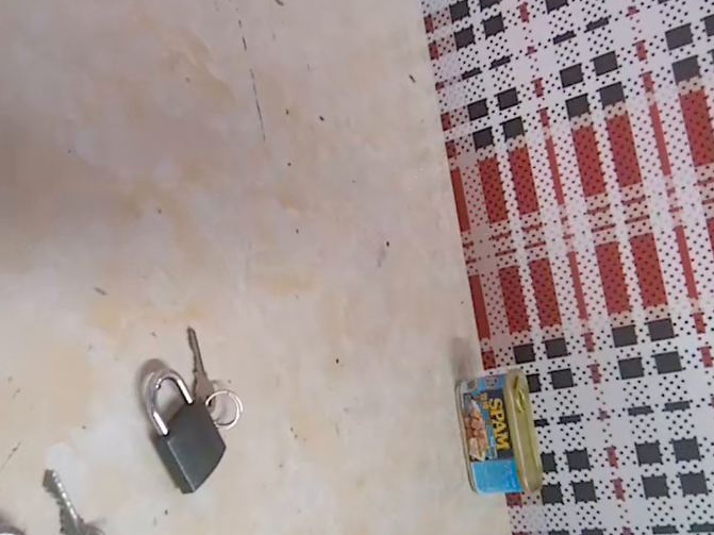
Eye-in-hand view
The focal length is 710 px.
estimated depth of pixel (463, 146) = 0.821 metres
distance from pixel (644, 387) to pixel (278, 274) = 0.456 metres
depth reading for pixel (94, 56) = 0.331 metres
